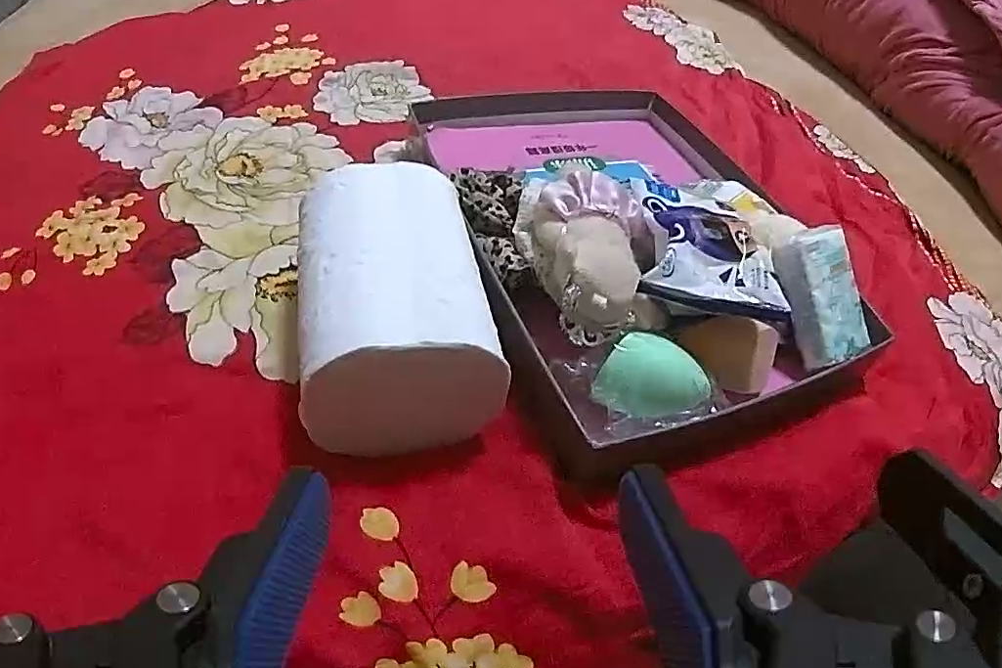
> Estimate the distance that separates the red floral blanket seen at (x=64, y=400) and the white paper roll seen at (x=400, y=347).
20.9 centimetres.
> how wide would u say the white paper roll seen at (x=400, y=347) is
8.2 centimetres.
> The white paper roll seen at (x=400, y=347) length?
14.5 centimetres.
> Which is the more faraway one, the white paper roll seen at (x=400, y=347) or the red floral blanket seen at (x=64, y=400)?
The red floral blanket.
